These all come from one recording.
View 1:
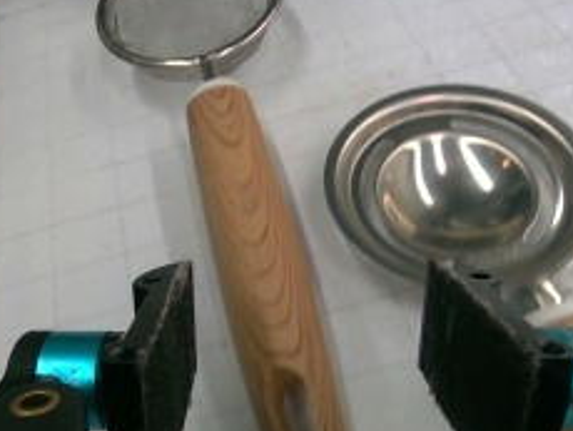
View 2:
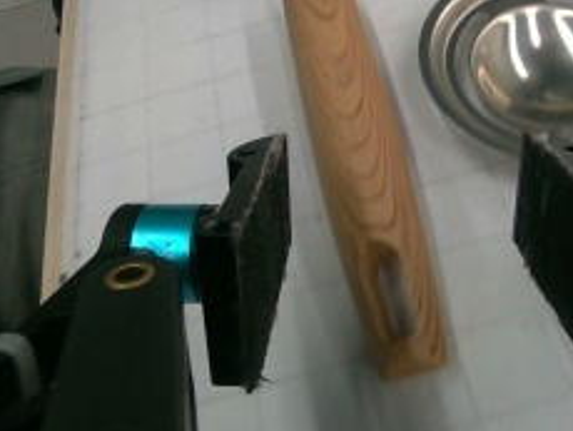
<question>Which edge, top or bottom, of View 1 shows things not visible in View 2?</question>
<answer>top</answer>
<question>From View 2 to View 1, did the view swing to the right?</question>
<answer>yes</answer>
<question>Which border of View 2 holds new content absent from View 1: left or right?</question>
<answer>left</answer>
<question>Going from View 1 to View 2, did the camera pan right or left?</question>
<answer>left</answer>
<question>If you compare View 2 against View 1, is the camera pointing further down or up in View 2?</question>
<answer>down</answer>
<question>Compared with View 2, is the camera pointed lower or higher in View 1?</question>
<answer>higher</answer>
